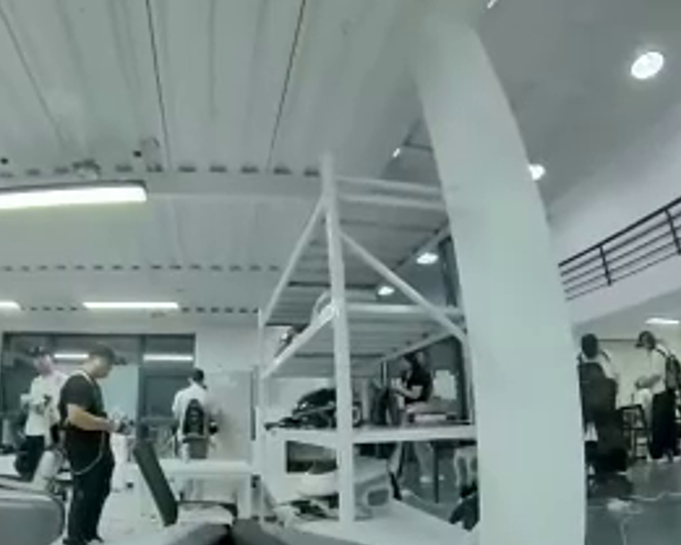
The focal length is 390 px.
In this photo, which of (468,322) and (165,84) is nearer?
(468,322)

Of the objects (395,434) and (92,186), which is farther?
(92,186)

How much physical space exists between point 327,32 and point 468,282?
144.5cm

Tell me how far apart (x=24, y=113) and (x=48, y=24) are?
2.363ft

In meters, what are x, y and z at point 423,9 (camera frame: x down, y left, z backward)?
(-1.163, -0.414, -1.676)

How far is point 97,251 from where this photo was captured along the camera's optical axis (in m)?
3.709

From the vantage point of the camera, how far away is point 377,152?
2895 mm

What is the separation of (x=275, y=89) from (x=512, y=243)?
1.632 metres

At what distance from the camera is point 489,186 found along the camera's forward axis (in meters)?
1.341

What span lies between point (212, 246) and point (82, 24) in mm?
2642

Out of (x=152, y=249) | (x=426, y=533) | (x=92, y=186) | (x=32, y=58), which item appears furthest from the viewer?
(x=152, y=249)

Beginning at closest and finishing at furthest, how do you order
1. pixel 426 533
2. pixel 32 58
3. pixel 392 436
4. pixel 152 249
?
pixel 392 436
pixel 426 533
pixel 32 58
pixel 152 249

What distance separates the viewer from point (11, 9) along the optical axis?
4.272ft

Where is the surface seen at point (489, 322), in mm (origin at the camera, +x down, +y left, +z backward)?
(144, -464, -1240)

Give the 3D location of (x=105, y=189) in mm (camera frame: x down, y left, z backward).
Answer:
(-578, 1451, -2209)

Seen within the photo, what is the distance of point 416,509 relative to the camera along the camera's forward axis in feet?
5.513

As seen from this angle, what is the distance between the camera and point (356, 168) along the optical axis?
3045 mm

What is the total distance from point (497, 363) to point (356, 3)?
1.699m

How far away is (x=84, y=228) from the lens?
322.3cm

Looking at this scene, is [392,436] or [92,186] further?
[92,186]

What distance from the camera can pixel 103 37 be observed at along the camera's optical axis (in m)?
1.637

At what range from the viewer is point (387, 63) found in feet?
7.090

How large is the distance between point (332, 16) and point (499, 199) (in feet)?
4.097
